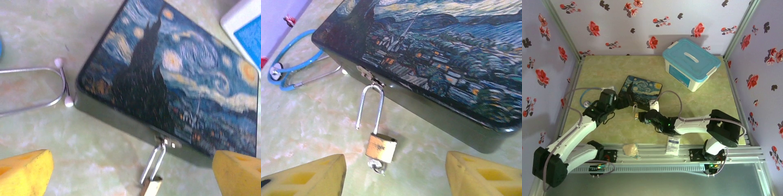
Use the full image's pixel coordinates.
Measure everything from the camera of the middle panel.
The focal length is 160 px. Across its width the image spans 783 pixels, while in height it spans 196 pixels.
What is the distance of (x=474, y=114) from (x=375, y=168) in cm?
13.6

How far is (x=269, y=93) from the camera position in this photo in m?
0.362

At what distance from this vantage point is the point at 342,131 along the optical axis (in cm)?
22.8

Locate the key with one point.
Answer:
[376, 166]

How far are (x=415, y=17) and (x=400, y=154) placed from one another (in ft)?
0.468

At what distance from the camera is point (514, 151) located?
141 millimetres

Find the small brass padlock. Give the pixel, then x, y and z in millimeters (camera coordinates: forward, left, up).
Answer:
(380, 147), at (172, 13, -53)

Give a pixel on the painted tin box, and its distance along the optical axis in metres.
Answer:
(444, 52), 0.113 metres

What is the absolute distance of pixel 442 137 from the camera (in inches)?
6.73

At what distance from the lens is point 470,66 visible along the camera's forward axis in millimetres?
100

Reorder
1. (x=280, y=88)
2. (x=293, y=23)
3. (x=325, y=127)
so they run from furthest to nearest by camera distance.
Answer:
(x=293, y=23) > (x=280, y=88) > (x=325, y=127)

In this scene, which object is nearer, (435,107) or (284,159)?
(435,107)

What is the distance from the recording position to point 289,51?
1.381 ft

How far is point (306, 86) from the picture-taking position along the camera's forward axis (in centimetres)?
31.5

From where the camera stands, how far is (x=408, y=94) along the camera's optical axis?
0.129 m

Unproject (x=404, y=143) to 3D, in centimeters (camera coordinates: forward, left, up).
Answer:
(18.4, -1.4, -5.2)

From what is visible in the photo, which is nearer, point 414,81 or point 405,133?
point 414,81

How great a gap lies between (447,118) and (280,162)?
0.269 meters

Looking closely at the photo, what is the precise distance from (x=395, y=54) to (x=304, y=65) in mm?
270

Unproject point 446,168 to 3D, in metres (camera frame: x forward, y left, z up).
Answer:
(0.094, -0.032, -0.042)
